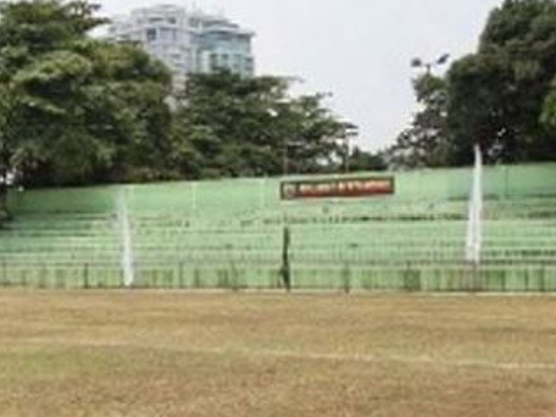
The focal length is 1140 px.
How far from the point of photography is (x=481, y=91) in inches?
1754

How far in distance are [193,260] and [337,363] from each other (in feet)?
96.9

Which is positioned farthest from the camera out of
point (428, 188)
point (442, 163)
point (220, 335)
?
point (442, 163)

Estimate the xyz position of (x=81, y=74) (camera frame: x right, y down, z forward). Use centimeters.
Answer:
(-836, -570, 4860)

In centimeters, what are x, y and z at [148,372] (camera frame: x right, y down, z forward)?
(-145, 183, 1265)

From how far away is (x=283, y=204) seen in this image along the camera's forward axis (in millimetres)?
44610

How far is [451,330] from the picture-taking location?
1839 cm

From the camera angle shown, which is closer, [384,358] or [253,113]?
[384,358]

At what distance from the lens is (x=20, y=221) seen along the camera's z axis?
5081cm

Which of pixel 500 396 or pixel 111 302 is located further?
pixel 111 302

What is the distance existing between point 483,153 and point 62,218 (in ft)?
59.2

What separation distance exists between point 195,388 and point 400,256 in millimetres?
28069

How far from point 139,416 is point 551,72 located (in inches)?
1428

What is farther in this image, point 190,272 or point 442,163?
point 442,163

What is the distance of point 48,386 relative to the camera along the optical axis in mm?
11423

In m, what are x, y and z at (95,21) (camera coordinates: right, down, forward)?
(-8.36, -8.55, 52.49)

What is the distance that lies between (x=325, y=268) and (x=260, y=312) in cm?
1462

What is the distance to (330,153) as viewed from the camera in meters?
68.4

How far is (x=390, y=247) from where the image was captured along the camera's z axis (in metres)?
39.8

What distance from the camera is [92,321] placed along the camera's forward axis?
70.9 ft

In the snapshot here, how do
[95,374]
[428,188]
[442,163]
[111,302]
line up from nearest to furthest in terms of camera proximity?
[95,374], [111,302], [428,188], [442,163]

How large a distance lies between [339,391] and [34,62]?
40389 millimetres

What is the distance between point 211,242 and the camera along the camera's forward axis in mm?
43788
